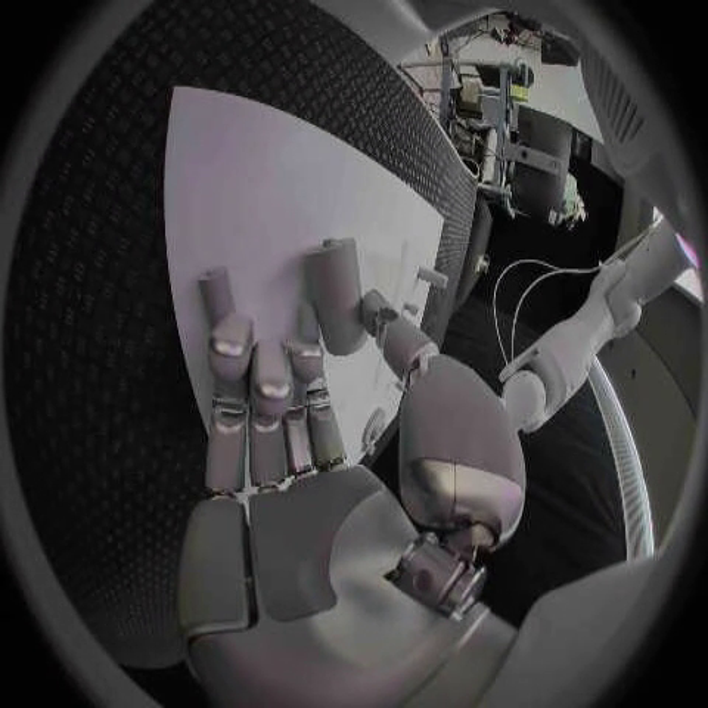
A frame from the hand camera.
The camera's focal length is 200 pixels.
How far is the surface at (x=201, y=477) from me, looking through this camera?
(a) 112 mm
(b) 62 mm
a

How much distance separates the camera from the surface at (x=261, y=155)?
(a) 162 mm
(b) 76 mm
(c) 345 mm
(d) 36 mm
b

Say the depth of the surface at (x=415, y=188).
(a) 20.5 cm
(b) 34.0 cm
a

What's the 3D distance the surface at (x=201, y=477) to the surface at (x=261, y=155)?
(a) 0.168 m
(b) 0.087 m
a

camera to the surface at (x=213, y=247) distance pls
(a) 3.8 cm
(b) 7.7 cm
b

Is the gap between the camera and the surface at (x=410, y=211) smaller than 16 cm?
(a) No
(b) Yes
a

